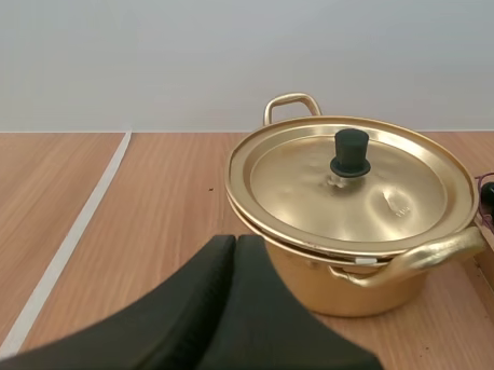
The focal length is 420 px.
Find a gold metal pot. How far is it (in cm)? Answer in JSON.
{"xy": [359, 204], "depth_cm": 25.8}
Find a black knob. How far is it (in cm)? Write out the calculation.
Position in the image: (351, 163)
Endpoints: (350, 128), (350, 177)
Span in the image = 177 - 128 = 49 px
Actual span ~ 3.2 cm
Distance from the camera = focal length * actual span / span in the image = 420 * 3.2 / 49 = 27.4 cm
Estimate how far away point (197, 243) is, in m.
0.332
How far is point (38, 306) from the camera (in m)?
0.275
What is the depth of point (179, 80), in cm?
46.2
